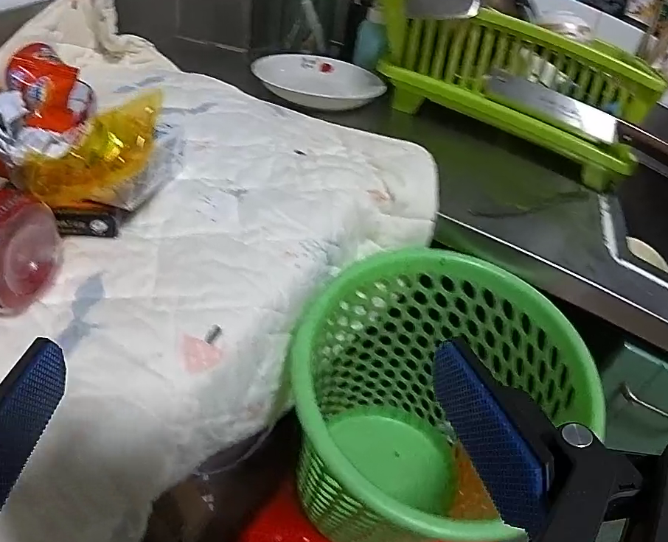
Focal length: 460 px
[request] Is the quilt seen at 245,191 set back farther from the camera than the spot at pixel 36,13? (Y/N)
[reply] N
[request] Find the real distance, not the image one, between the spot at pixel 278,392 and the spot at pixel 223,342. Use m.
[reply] about 0.085 m
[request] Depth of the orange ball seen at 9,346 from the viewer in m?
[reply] I can't see the orange ball here.
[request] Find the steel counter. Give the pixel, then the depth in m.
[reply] 540,222, 0.457 m
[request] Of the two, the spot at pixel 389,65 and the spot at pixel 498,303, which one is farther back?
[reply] the spot at pixel 389,65
